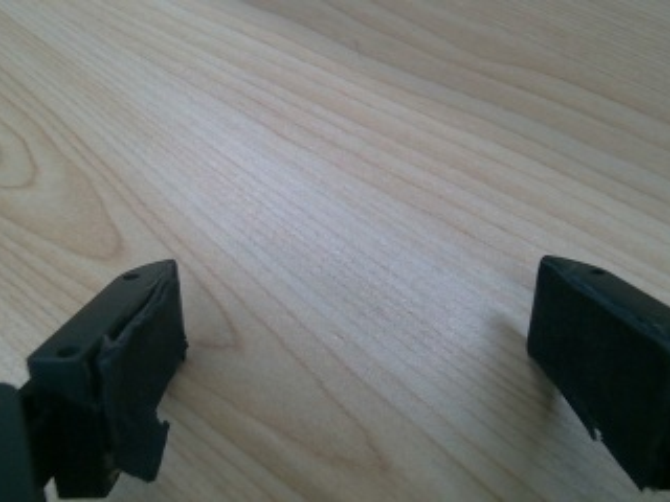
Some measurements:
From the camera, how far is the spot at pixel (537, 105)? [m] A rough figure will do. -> 0.14 m.
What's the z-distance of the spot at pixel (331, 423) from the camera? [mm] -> 96 mm.
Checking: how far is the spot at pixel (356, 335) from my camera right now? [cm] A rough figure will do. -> 10 cm.
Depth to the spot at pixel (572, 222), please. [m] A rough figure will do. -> 0.12 m.
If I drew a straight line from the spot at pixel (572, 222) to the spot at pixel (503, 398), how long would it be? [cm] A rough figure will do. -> 5 cm.
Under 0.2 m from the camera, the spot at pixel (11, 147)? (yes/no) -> Yes.
